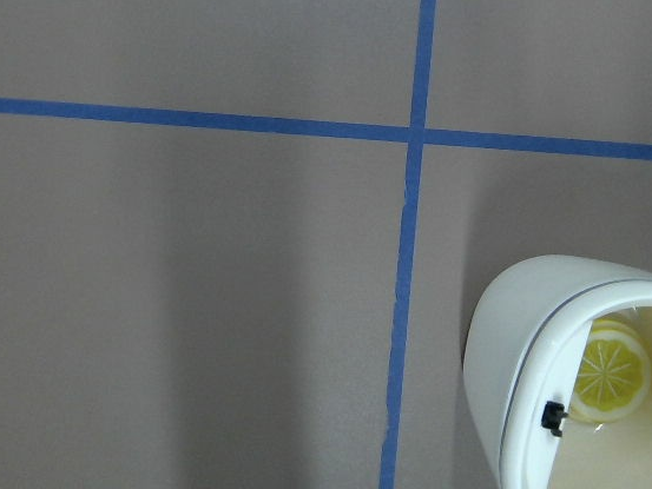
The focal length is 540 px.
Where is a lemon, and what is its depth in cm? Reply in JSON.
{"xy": [613, 382], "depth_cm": 34.7}
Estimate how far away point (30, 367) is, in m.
0.369
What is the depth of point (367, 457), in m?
0.368
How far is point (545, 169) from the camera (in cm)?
35.6
